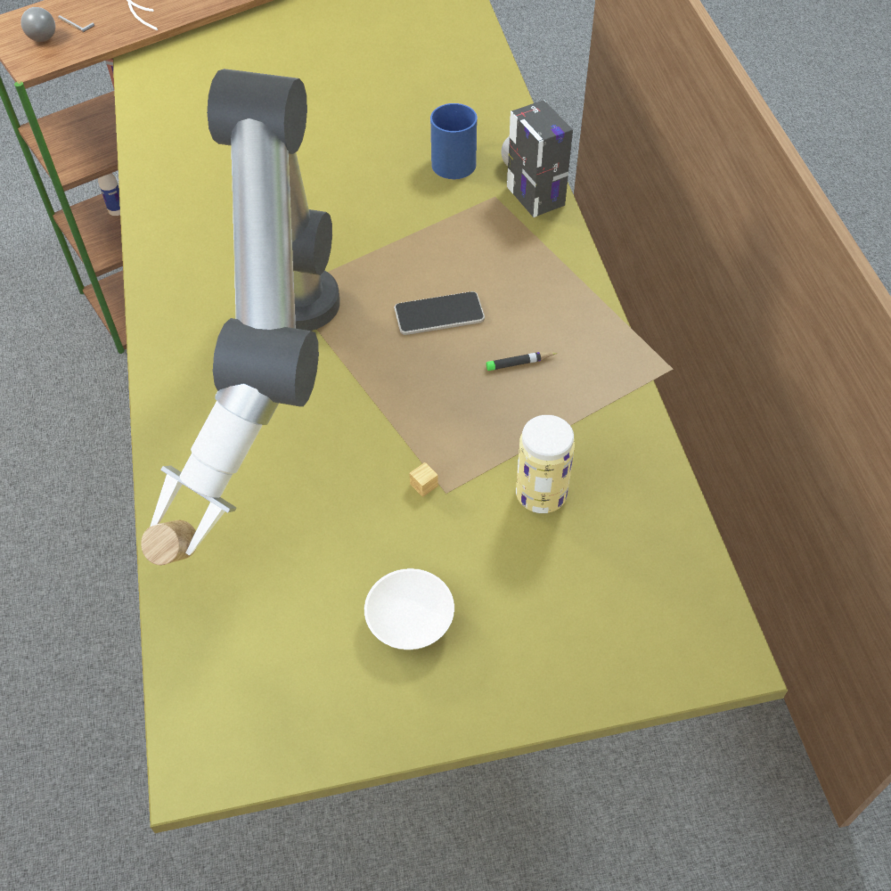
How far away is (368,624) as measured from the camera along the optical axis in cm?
139.2

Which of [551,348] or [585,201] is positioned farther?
[585,201]

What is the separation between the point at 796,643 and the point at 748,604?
700 mm

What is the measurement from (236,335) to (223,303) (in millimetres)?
502

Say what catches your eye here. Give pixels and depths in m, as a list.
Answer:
- box (538,158): 1.801 m
- jar (544,463): 1.431 m

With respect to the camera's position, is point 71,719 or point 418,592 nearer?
point 418,592

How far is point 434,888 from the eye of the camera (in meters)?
1.962

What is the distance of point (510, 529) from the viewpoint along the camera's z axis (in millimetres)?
1517

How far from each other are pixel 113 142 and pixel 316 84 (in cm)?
56.1

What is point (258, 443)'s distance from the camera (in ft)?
5.291

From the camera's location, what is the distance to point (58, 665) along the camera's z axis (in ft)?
7.328

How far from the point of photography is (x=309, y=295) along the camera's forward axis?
5.639 feet

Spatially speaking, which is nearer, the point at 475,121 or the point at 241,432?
the point at 241,432

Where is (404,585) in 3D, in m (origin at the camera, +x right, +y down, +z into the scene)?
(-0.057, 0.192, 1.448)

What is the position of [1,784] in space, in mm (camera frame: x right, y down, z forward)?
(-872, 666, 2084)

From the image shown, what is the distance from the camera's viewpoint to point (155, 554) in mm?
1355

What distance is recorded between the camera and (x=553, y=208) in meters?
1.914

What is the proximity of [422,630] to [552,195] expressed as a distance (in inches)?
34.04
